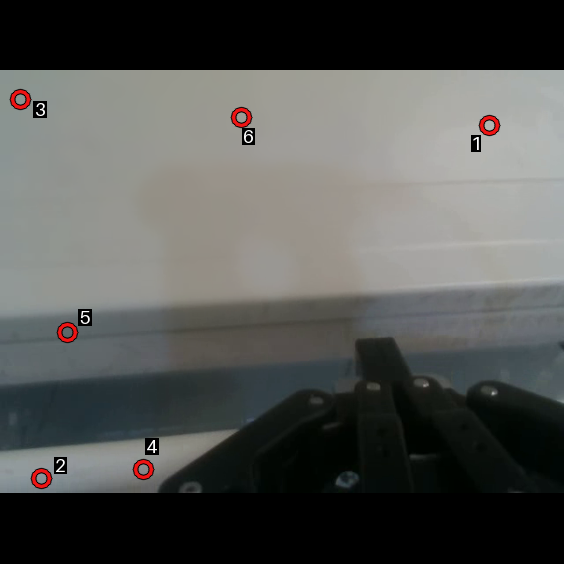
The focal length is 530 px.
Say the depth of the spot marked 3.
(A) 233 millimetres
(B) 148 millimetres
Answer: A
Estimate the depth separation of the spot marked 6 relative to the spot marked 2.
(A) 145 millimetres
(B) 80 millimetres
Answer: B
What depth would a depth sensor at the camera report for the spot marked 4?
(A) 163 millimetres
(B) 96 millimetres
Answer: A
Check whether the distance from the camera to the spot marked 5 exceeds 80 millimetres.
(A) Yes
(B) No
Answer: A
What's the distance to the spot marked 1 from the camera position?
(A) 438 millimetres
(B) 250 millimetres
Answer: B
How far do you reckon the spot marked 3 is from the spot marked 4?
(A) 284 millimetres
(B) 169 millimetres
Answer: B
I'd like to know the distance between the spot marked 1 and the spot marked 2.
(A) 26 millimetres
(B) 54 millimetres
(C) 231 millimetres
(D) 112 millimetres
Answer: C
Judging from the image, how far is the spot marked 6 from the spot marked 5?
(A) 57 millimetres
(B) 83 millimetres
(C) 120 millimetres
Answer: C
